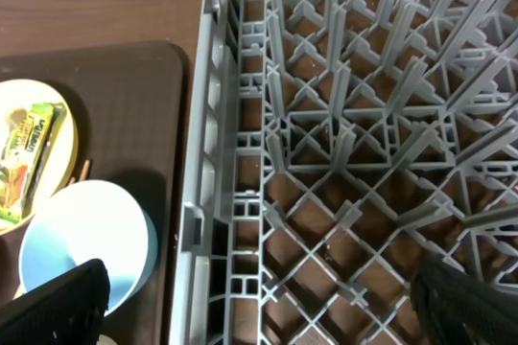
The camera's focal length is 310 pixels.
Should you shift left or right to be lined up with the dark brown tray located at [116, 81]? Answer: left
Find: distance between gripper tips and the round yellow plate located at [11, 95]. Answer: 0.411 meters
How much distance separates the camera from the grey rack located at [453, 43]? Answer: 0.275 meters
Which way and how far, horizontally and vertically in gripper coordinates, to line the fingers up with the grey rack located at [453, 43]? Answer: right 0.175 meters / up 0.061 meters
